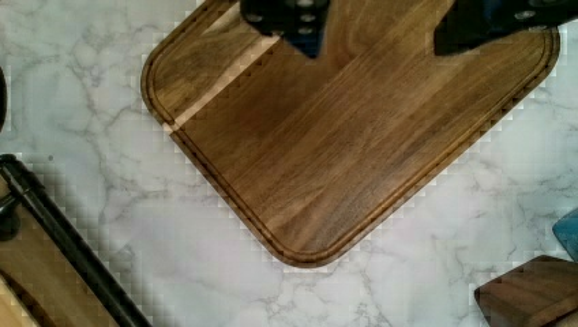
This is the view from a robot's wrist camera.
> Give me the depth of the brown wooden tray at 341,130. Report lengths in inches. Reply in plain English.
The distance from the camera to the brown wooden tray at 341,130 is 17.9 inches.
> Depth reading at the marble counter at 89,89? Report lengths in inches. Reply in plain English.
The scene depth at the marble counter at 89,89 is 19.6 inches.
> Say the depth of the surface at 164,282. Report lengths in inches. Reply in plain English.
The camera sees the surface at 164,282 at a depth of 18.5 inches.
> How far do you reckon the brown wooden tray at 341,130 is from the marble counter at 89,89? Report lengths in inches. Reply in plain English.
The vector from the brown wooden tray at 341,130 to the marble counter at 89,89 has a length of 11.8 inches.
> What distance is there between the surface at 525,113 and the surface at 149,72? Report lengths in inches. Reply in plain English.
The estimated distance from the surface at 149,72 to the surface at 525,113 is 16.5 inches.
